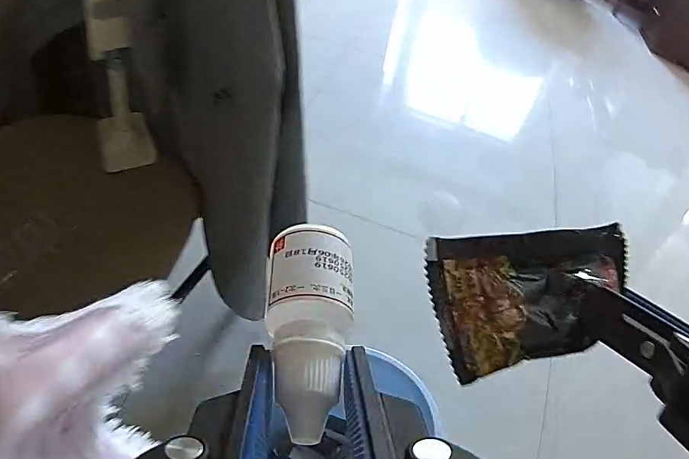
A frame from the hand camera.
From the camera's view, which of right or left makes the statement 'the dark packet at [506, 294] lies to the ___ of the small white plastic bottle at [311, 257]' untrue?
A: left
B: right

A: left

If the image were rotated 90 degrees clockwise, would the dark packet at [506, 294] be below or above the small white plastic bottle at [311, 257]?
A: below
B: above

A: below

